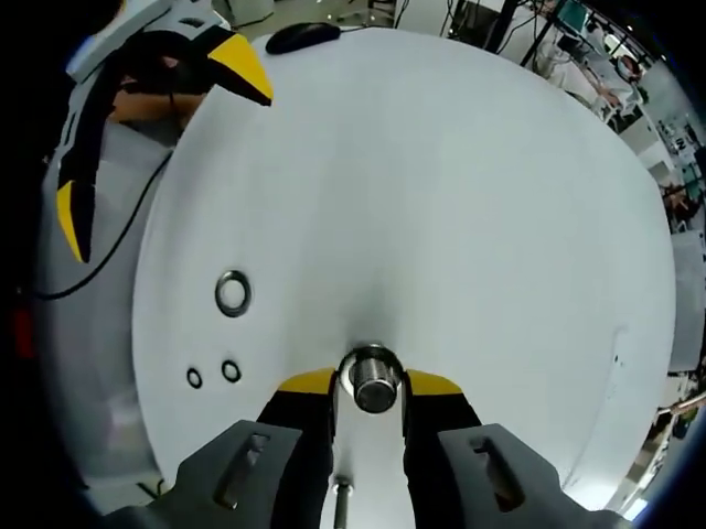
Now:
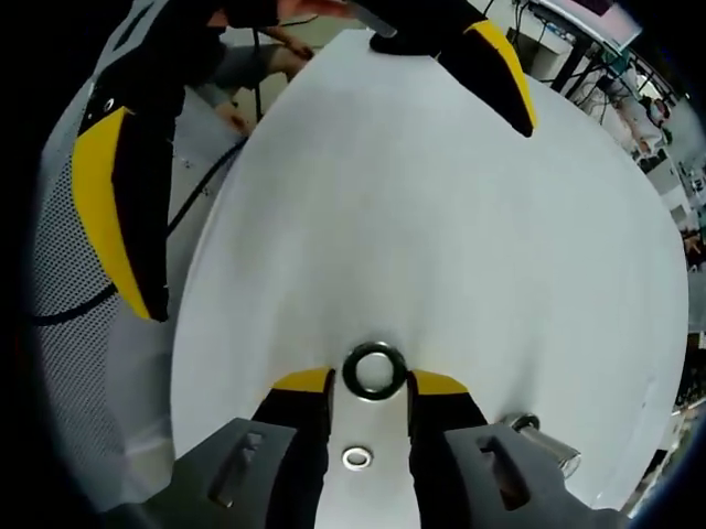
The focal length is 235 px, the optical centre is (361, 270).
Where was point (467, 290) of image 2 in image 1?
[297, 224]
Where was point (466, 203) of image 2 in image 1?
[304, 159]
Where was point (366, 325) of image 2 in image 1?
[227, 260]
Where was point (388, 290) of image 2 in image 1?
[240, 233]
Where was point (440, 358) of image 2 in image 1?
[277, 280]
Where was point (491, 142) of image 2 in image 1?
[345, 103]
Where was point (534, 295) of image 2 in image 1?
[373, 221]
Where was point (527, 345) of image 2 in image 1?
[368, 268]
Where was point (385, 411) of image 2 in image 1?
[243, 325]
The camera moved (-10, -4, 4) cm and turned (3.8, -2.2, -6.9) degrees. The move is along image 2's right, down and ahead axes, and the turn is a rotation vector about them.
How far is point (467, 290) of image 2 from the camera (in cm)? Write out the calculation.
Match in image 1: (297, 224)
Lens distortion: too large to triangulate
Depth ≈ 13.0 cm
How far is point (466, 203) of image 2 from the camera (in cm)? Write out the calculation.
Match in image 1: (304, 159)
Lens distortion: too large to triangulate
Depth ≈ 14.2 cm
